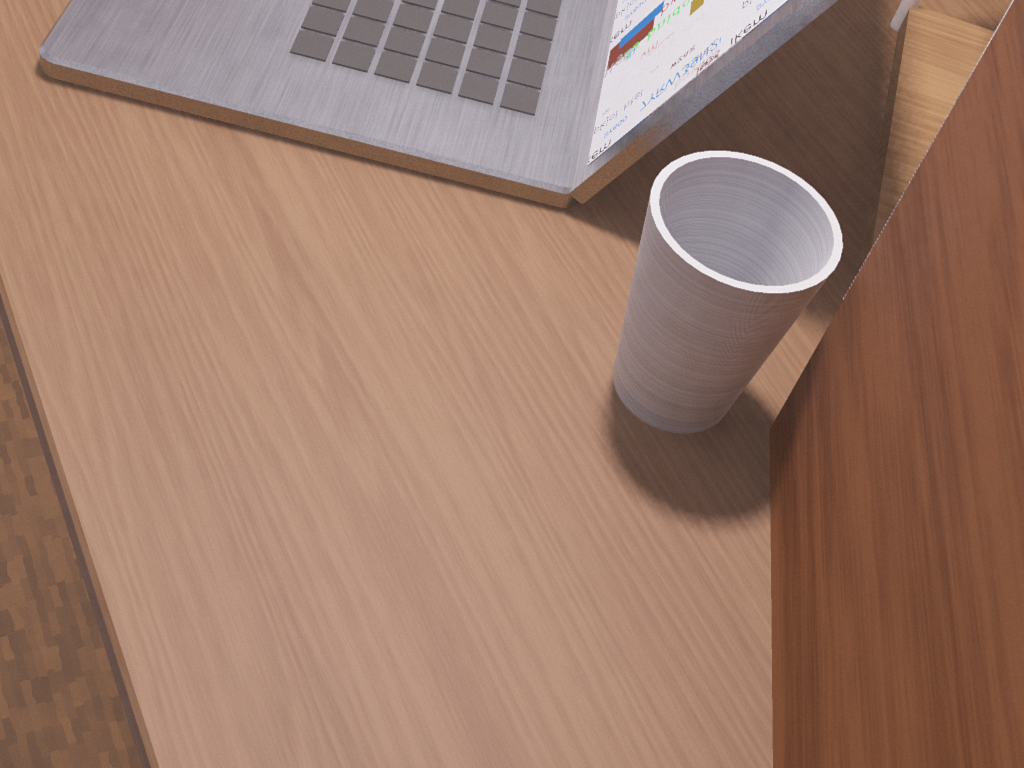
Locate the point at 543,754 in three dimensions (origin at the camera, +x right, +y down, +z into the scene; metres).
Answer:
(0.010, 0.115, 0.411)

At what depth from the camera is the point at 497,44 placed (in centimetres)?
61.1

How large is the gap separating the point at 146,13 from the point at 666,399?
11.40 inches

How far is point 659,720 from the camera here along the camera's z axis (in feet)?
1.399

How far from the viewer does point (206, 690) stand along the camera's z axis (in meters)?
0.404

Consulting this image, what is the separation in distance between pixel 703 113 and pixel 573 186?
0.347 ft

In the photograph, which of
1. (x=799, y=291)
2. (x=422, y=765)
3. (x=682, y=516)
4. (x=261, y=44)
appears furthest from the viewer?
(x=261, y=44)

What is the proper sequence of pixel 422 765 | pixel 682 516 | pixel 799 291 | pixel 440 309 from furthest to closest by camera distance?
pixel 440 309, pixel 682 516, pixel 799 291, pixel 422 765

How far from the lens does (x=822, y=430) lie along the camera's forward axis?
447 millimetres

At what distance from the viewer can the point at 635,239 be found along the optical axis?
56.6cm

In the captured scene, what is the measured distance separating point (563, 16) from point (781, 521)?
289mm

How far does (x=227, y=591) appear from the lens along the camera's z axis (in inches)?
16.76

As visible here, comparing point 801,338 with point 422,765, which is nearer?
point 422,765

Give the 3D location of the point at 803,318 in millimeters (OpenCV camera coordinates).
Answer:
(122, -27, 555)

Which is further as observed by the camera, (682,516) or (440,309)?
(440,309)

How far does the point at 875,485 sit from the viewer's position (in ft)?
1.269

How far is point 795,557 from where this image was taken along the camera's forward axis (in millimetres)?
447

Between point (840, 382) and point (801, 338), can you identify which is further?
point (801, 338)

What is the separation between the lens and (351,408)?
0.481 m

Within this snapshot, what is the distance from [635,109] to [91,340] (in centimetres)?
23.6

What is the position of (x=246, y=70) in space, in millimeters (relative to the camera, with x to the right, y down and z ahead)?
(-114, -135, 568)

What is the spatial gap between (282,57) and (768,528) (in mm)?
291

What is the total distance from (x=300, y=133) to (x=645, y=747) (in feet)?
0.959
